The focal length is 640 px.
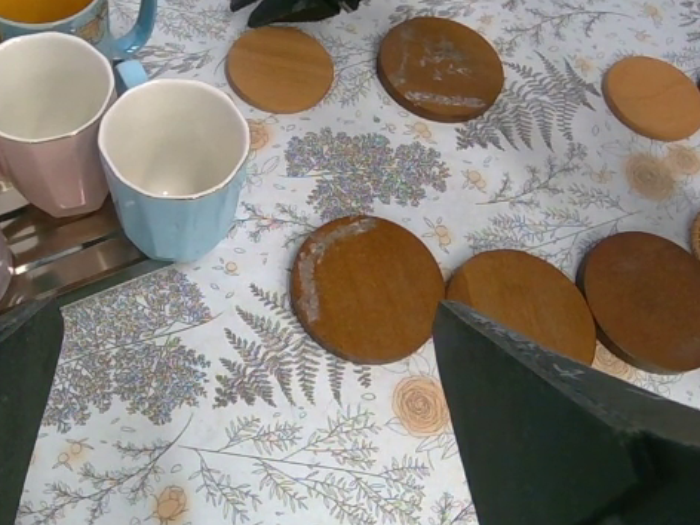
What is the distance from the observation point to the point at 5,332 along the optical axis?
110 mm

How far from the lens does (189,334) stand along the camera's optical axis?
1.381 ft

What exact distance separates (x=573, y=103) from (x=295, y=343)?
33.7cm

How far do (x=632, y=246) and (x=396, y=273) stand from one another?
7.46 inches

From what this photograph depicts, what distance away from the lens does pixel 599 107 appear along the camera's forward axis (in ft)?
1.933

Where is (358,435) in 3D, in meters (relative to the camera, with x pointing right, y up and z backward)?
(0.004, -0.111, -0.421)

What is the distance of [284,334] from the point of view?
0.437 m

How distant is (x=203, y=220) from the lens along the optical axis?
362 mm

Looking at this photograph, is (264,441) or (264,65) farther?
(264,65)

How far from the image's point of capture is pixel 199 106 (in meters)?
0.364

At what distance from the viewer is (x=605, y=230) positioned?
534mm

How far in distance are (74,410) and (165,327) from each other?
3.06 inches

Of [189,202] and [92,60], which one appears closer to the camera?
[189,202]

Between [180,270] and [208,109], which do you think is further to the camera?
[180,270]

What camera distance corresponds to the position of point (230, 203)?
37.1cm

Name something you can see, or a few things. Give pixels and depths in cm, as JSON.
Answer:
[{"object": "metal tray", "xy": [68, 261], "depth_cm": 41.7}, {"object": "coasters", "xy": [365, 288], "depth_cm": 45.3}, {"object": "eight cups", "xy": [39, 110], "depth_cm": 38.4}]

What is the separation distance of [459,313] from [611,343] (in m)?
0.379

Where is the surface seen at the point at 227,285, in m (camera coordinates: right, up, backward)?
(-0.087, -0.016, -0.442)
